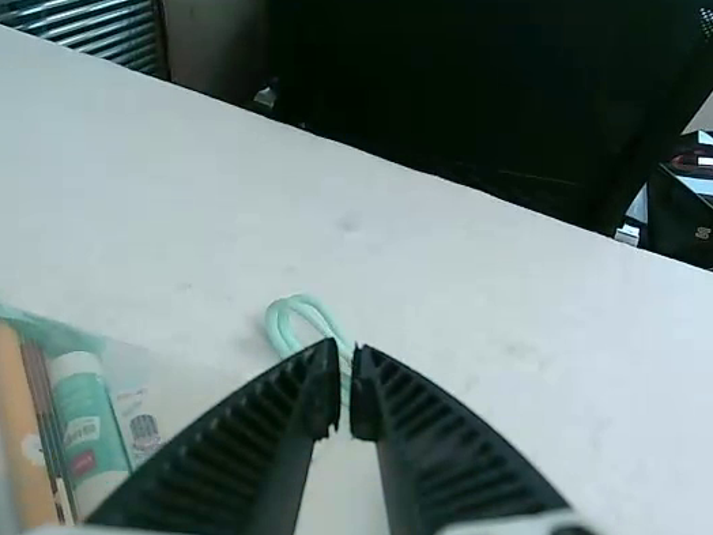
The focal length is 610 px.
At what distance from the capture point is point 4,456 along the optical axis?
22.2 centimetres

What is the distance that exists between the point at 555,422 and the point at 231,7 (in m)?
1.096

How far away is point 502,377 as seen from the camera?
1.120ft

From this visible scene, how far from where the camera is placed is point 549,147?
2.230 feet

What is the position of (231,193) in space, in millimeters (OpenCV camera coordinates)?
(-85, -50, 421)

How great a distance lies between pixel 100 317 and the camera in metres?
0.311

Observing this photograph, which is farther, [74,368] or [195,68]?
[195,68]

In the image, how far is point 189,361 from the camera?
11.87 inches

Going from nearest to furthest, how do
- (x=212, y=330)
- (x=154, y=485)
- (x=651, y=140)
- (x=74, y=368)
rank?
1. (x=154, y=485)
2. (x=74, y=368)
3. (x=212, y=330)
4. (x=651, y=140)

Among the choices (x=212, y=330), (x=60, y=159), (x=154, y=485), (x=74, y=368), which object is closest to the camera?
(x=154, y=485)

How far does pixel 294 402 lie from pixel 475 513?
0.042 metres

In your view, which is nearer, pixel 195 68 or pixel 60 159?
pixel 60 159

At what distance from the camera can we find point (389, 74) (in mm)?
712

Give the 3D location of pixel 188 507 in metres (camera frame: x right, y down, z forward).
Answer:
(-0.023, 0.034, 0.087)

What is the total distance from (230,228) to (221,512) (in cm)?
31.7

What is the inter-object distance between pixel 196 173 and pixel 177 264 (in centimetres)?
10.1

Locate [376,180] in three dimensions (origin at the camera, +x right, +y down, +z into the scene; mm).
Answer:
(16, -69, 481)

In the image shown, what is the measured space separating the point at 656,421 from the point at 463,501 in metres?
0.302

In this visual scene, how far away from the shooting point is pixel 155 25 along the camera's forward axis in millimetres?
1052

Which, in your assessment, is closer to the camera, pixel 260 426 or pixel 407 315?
pixel 260 426

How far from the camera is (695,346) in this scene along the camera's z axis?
1.330 ft

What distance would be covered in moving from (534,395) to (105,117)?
35.8cm

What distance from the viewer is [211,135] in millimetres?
478
